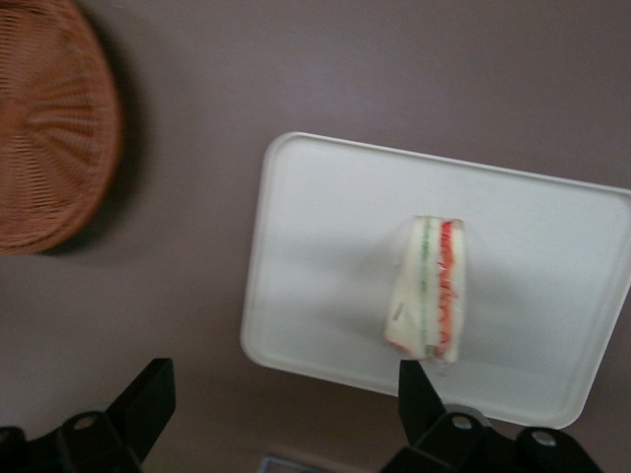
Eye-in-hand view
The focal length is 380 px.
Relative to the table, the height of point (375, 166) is 0.0 centimetres.
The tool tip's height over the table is 25.4 centimetres.
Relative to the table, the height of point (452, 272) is 3.9 centimetres.
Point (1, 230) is 3.4 centimetres above the table.
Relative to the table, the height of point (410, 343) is 5.1 centimetres.
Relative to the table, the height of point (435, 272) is 3.5 centimetres.
